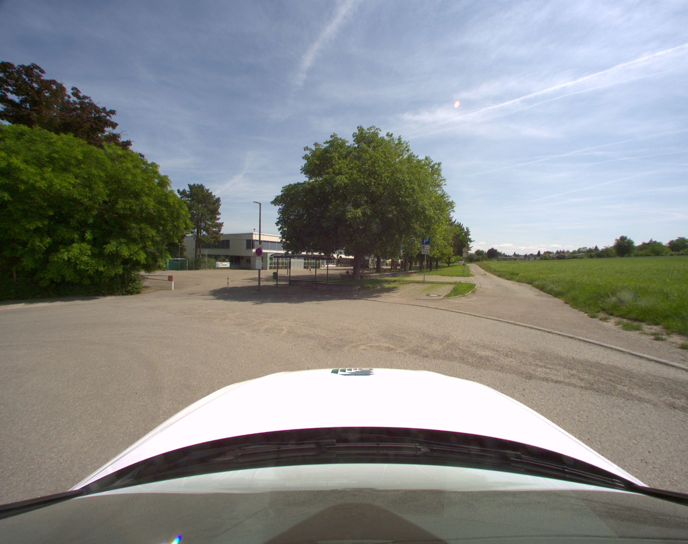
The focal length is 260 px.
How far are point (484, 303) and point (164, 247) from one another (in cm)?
2197

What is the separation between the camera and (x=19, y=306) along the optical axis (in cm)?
1255

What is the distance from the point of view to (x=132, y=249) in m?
15.1

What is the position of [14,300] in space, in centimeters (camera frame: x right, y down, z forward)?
(-1767, 154, 1360)

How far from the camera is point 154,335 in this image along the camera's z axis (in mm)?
6565

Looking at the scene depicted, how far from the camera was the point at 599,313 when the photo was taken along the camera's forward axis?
7718 mm

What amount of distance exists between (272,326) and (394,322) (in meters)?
3.50

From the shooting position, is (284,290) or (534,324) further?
(284,290)

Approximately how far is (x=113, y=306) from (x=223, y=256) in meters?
54.4

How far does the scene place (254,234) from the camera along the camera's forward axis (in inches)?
2234

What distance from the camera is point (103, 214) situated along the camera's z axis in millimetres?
16652

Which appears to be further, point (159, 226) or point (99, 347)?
point (159, 226)

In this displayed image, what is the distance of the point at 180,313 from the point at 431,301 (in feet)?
34.5

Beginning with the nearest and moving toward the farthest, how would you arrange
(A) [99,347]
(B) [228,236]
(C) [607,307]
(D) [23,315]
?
(A) [99,347] → (C) [607,307] → (D) [23,315] → (B) [228,236]

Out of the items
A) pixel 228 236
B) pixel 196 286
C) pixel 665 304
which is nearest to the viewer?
pixel 665 304

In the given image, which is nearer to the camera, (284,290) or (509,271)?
(284,290)

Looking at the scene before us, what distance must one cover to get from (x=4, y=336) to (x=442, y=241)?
35.1m

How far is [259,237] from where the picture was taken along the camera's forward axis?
57.7 metres

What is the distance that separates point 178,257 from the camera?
156 feet

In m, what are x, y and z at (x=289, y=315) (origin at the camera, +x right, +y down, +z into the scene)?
(-2.07, 1.56, 8.95)

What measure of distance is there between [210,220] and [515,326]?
52.8 meters

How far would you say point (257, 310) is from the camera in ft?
33.6

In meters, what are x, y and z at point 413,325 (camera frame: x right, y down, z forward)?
(1.73, 1.46, 6.93)
